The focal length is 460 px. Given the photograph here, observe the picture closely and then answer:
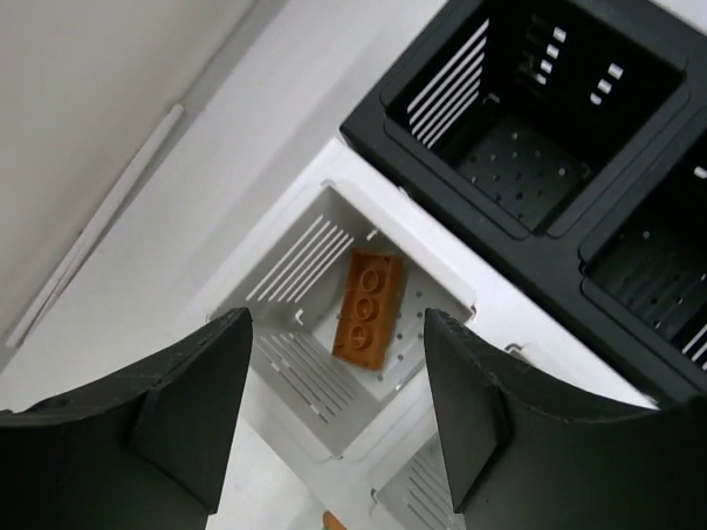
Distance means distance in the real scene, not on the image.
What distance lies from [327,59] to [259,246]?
20.0 cm

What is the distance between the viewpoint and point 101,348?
0.340 m

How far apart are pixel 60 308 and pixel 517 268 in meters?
0.343

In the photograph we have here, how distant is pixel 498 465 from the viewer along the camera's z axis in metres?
0.073

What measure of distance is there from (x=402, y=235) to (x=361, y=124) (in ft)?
0.154

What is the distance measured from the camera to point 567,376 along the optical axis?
156 mm

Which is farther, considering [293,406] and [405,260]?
[405,260]

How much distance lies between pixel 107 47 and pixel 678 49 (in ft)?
0.997

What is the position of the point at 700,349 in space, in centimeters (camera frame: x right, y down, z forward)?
(17.9, 4.3, 23.3)

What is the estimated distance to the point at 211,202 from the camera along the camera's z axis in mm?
333

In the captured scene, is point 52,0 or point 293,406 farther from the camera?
point 52,0

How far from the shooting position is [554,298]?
159 mm

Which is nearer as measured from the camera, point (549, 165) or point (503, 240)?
point (503, 240)

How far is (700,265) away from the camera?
0.248m

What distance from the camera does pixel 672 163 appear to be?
6.11 inches

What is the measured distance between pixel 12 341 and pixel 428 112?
36.6 cm

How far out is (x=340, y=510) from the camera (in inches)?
6.60

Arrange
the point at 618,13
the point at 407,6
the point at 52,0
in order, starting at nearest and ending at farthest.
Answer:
the point at 618,13 < the point at 52,0 < the point at 407,6

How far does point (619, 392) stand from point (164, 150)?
0.338 m

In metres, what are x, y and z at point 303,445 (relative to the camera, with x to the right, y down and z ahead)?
(-0.019, 0.068, 0.172)

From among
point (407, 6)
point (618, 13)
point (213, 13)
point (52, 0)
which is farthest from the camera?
point (213, 13)

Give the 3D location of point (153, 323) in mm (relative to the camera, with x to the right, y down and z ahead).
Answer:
(-146, 43, 333)

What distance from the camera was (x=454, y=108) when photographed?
0.241m
